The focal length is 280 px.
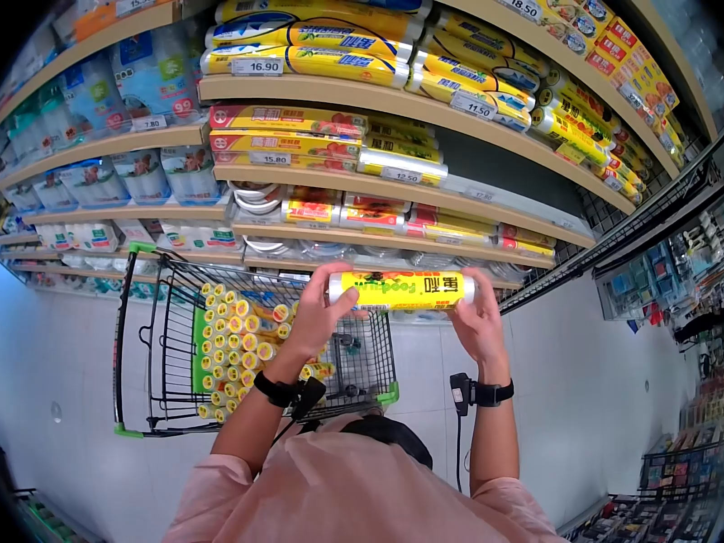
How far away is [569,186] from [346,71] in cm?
99.6

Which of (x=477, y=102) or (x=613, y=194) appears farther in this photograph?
(x=613, y=194)

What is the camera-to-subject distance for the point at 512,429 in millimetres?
347

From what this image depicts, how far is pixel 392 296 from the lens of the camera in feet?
1.264

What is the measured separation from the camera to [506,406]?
360 millimetres

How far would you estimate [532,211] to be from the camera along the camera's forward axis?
2.254 ft

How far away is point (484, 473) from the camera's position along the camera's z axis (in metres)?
0.333

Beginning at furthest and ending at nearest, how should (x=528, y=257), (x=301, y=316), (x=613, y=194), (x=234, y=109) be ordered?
(x=528, y=257) > (x=613, y=194) > (x=234, y=109) > (x=301, y=316)

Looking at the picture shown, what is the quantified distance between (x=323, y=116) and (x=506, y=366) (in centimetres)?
54.1

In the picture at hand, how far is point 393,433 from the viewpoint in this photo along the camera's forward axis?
52.7 centimetres

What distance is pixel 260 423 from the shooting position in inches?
13.15

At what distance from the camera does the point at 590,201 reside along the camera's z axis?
0.803 meters

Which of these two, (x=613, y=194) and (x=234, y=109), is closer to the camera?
(x=234, y=109)

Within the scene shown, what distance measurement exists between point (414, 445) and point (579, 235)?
0.835 m

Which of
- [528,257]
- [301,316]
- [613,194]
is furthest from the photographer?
[528,257]

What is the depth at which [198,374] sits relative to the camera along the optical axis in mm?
705

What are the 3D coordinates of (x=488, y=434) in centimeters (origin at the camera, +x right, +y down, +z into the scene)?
(19.6, 25.5, 35.2)

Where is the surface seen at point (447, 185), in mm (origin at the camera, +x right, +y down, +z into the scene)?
(201, -207, 625)

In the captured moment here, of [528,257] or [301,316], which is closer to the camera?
[301,316]

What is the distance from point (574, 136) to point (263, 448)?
0.826m

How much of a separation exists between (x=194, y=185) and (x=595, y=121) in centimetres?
98.9

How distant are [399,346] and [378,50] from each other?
1497 millimetres

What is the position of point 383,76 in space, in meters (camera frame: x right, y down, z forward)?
(0.030, -0.323, 0.381)
